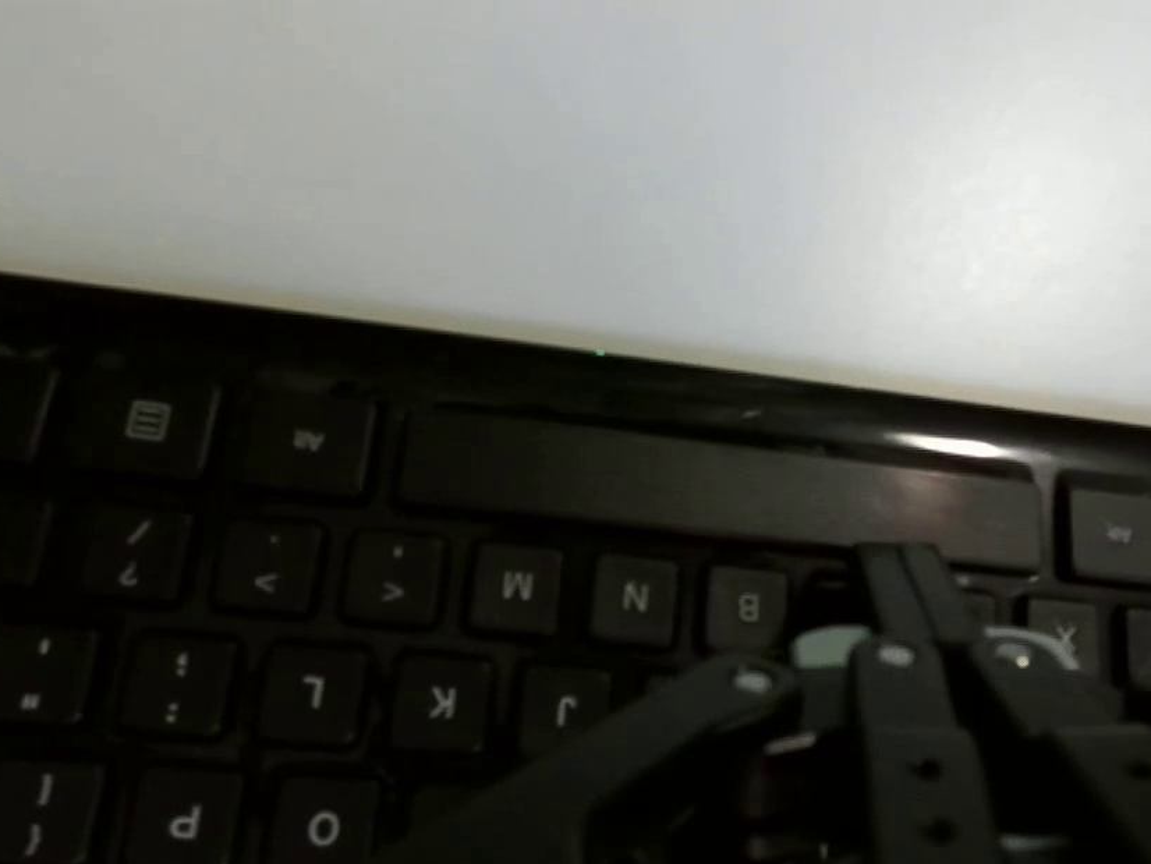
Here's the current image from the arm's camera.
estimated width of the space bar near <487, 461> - 16 mm
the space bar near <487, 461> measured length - 110 mm
